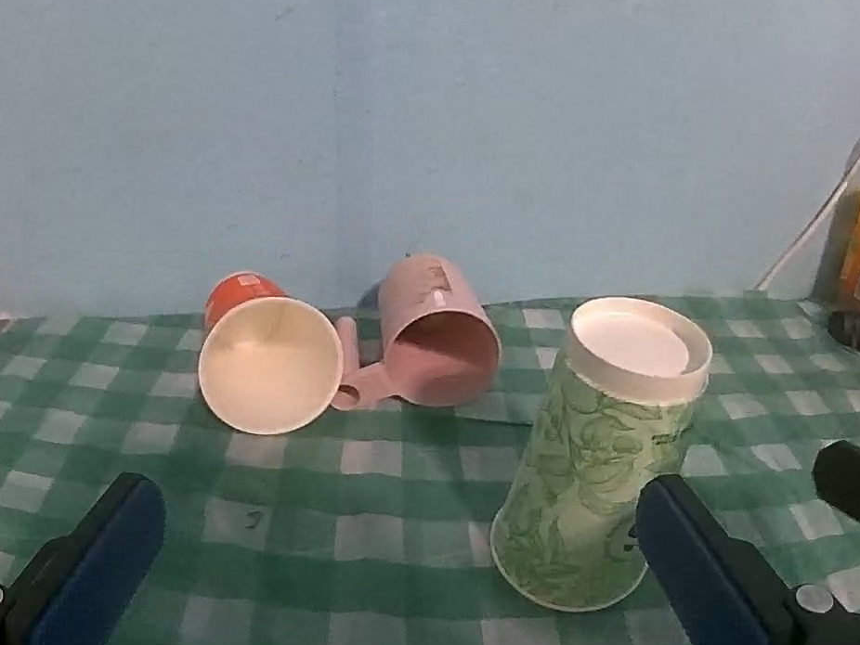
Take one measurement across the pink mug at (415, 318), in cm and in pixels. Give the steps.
True size ≈ 10.5 cm
Endpoints: (413, 256), (418, 404)
Size in the image = √((418 - 413)² + (404 - 256)²) = 148 px
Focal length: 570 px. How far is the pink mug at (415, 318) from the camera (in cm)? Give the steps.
Depth = focal length × true size / size in the image = 570 × 10.5 / 148 = 40.4 cm
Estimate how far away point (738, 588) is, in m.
0.068
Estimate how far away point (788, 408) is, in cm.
36.9
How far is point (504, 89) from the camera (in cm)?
40.9
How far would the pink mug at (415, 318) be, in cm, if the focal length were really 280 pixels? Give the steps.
Depth = focal length × true size / size in the image = 280 × 10.5 / 148 = 19.9 cm
